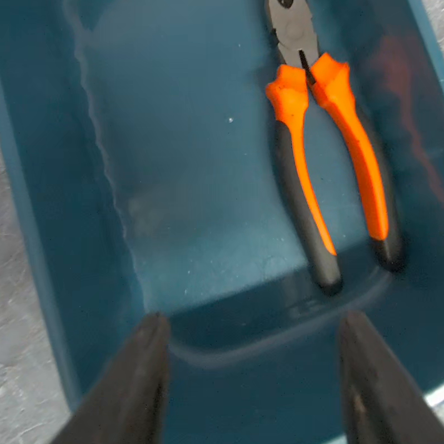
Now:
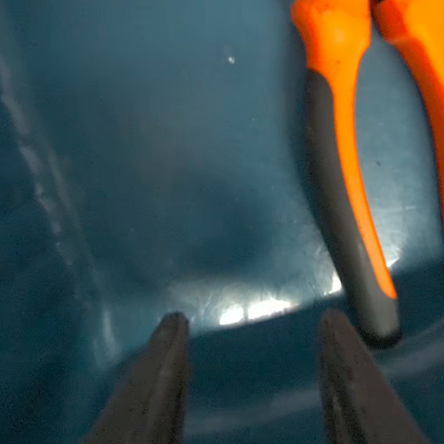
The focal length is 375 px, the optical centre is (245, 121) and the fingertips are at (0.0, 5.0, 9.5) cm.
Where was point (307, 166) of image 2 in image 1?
[279, 181]
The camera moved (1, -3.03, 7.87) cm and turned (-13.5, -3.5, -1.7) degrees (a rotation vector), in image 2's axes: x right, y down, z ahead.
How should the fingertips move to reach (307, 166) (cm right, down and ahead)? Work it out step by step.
Match in image 1: (279, 181)
Lens distortion: small
Corrected for the turn = (279, 181) rotated by (13.5, 3.5, 1.7) degrees = (301, 94)
Disparity in y = 94 - 166 = -72 px
Pixels from centre = 94 - 121 = -27 px
Depth = (focal length * move down - pixels from centre * move ahead) / disparity = (375 * (-3.03) - (-27) * 7.87) / (-72) = (-1136.25 - (-212.49)) / (-72) = -923.76 / (-72) = 12.8 cm
Right of the camera: about 2.1 cm
Down from the camera: about 1.4 cm
From the fingertips = (right, down, depth) - fingertips = (2.1, 1.4, 12.8) - (0.0, 5.0, 9.5) = (2.1, -3.6, 3.3) cm
Between the fingers? no
